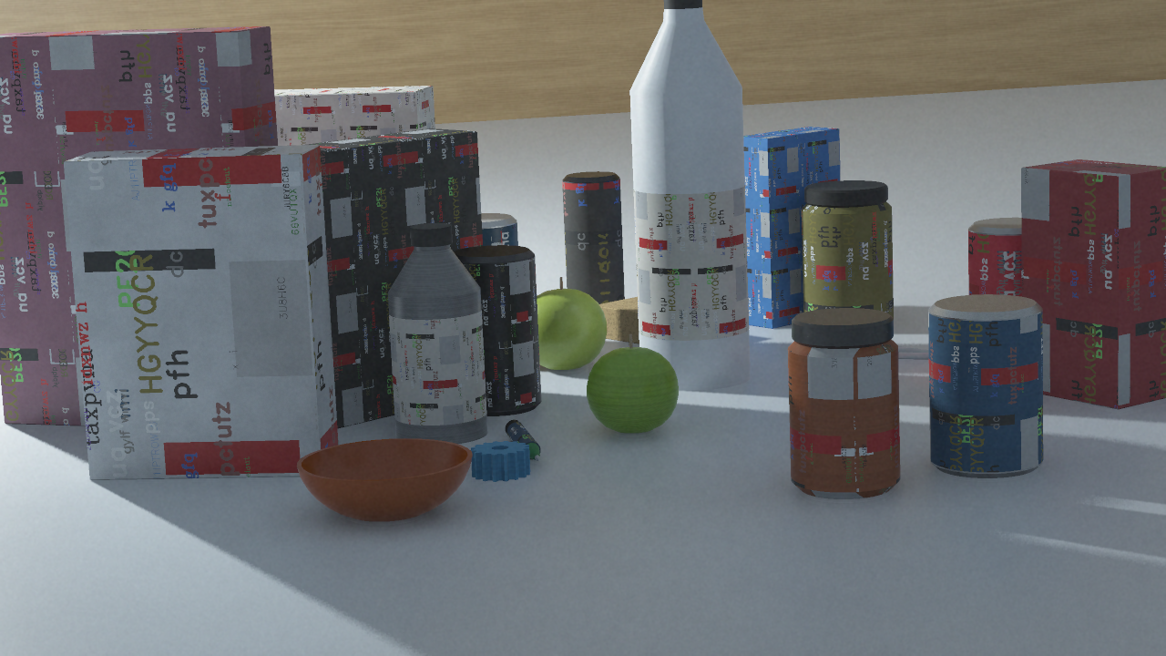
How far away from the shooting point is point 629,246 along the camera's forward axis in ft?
8.366

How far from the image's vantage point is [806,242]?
2004 millimetres

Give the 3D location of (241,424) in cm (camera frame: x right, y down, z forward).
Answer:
(-23.4, 6.6, 156.7)

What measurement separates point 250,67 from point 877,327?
0.528 metres

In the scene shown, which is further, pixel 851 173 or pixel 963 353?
pixel 851 173

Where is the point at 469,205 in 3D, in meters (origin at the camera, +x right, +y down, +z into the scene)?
(-0.088, -0.095, 1.780)

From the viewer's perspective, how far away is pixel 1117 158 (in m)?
3.170

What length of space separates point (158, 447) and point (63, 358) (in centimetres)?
21.2

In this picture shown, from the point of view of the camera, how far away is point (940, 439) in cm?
150.2

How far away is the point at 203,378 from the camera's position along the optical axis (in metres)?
1.564

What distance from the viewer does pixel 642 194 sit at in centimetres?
178.5

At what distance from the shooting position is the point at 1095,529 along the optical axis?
136.3 centimetres

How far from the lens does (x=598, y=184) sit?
81.49 inches

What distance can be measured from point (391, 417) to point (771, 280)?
435mm

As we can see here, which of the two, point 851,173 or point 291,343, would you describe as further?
point 851,173

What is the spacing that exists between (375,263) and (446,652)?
581 mm

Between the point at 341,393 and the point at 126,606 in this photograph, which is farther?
the point at 341,393

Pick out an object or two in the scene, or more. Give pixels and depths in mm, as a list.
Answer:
- jar (843, 404): 1436 mm
